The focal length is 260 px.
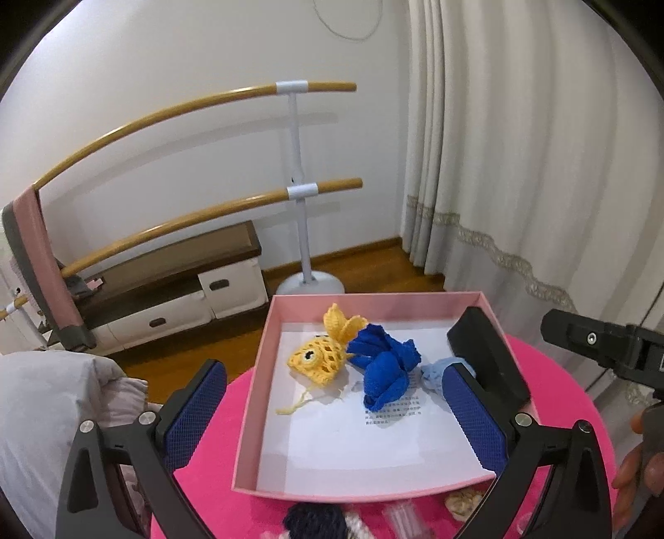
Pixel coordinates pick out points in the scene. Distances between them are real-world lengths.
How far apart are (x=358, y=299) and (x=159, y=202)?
129.0 cm

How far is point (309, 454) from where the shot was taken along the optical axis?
248mm

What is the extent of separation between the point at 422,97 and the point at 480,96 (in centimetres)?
42.8

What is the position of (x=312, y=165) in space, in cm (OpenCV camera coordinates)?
(-9.4, -65.0, 140.8)

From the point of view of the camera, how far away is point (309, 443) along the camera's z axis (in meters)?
0.259

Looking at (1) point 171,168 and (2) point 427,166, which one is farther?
(2) point 427,166

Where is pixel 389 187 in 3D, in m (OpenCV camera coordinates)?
(0.427, -0.625, 1.705)

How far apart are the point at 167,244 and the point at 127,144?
64.2 cm

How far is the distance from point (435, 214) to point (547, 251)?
705 mm

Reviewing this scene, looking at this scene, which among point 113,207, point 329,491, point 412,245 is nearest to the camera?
point 329,491

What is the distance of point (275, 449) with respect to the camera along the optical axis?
0.252 meters

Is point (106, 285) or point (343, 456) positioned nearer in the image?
point (343, 456)

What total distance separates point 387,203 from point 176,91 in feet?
5.048

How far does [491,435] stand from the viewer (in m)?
0.064

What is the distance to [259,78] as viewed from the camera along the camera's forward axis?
3.240ft

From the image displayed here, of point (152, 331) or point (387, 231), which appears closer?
point (152, 331)

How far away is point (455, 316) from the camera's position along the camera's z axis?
1.351ft

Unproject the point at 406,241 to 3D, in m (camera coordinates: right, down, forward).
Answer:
(0.588, -0.263, 1.872)

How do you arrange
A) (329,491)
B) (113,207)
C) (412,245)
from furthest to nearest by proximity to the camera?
(412,245) > (113,207) > (329,491)

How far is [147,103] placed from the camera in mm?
807

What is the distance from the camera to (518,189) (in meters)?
0.816

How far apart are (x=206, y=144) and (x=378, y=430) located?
136.5 centimetres

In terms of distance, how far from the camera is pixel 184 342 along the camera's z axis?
1365 millimetres
